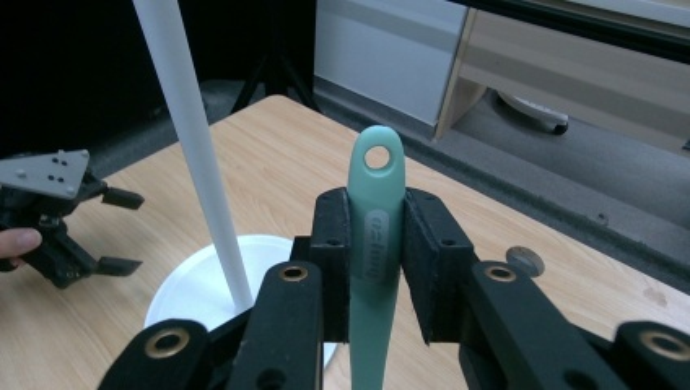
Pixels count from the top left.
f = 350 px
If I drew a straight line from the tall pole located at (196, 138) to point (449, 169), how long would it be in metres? I'd say 1.498m.
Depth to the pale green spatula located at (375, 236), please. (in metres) 0.107m.
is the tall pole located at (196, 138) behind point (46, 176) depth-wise no
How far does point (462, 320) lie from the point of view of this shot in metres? Roughly 0.076m from the viewpoint.
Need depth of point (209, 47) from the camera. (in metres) Estimated at 1.586m.
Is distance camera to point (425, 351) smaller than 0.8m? yes
